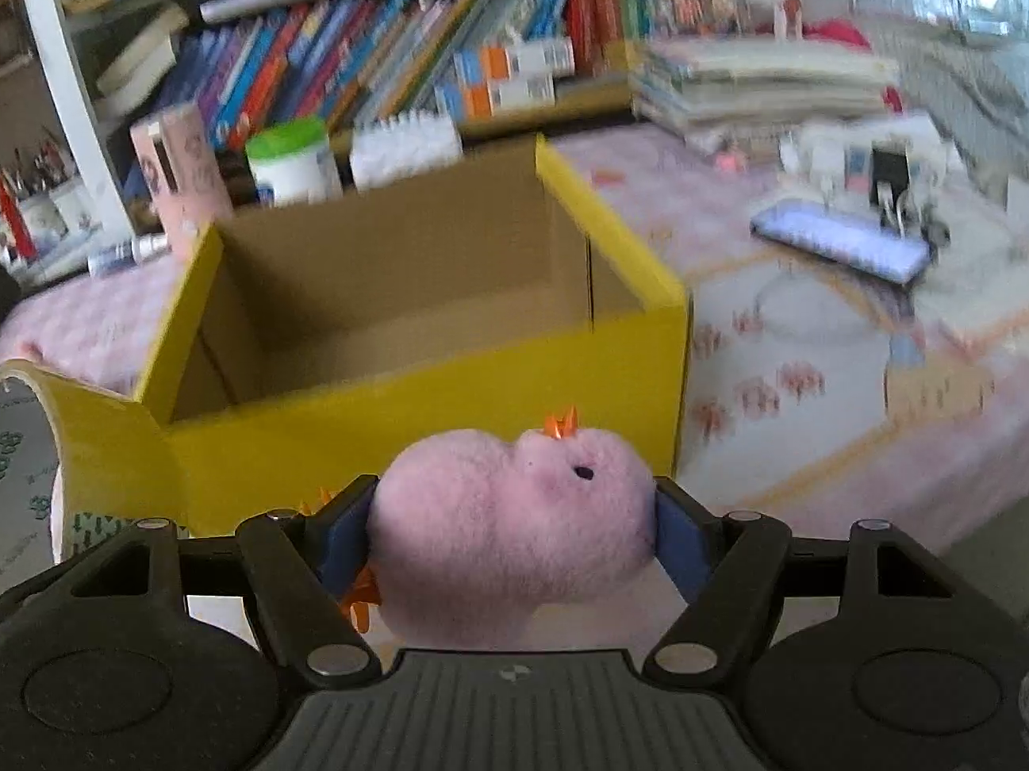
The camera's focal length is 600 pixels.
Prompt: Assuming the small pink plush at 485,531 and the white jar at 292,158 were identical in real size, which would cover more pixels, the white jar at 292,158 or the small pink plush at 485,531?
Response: the small pink plush

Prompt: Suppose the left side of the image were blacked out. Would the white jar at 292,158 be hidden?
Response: yes

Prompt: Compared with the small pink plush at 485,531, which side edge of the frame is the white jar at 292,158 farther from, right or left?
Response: right

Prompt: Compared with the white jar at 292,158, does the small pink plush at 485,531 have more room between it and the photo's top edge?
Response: yes

